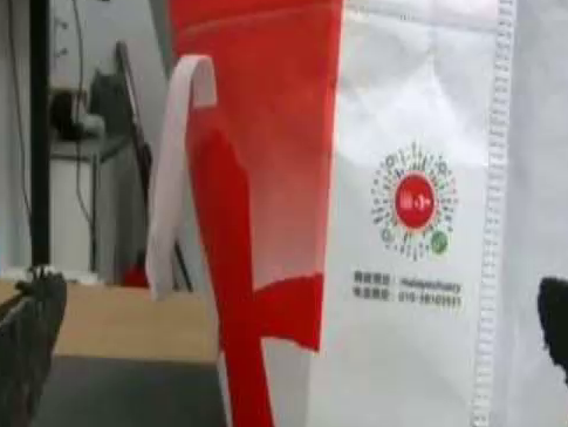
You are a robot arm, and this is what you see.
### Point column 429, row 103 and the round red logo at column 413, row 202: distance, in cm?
4 cm or so.

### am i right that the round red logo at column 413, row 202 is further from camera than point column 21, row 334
yes

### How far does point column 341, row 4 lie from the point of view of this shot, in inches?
Its depth is about 12 in.

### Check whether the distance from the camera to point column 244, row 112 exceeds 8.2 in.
yes

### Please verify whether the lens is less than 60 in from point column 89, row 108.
no

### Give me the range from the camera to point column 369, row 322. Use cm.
The depth is 30 cm.

